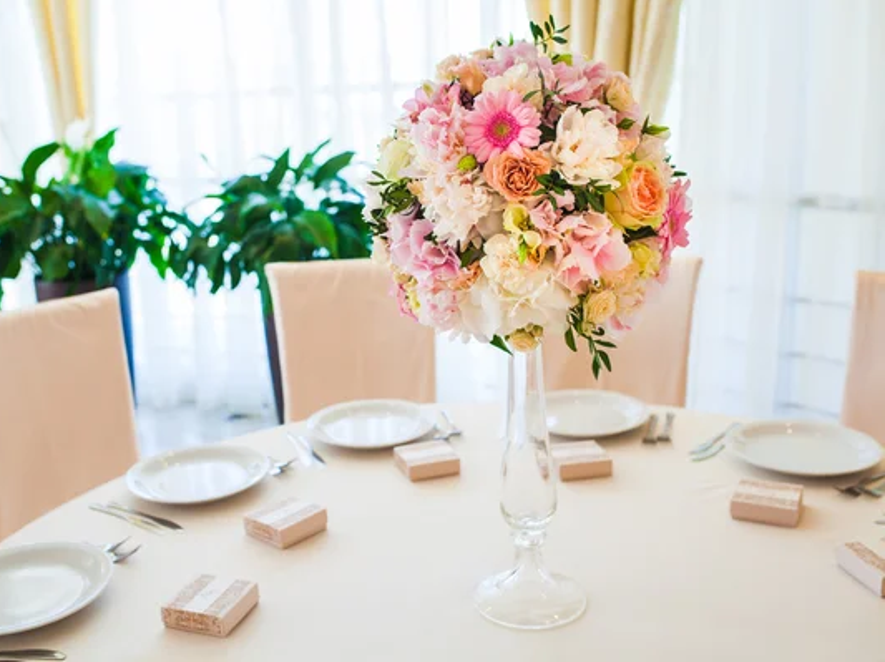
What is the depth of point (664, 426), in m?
1.784
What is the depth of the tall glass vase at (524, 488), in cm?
124.4
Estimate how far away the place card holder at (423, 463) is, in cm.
164.5
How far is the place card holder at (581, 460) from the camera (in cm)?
161.6
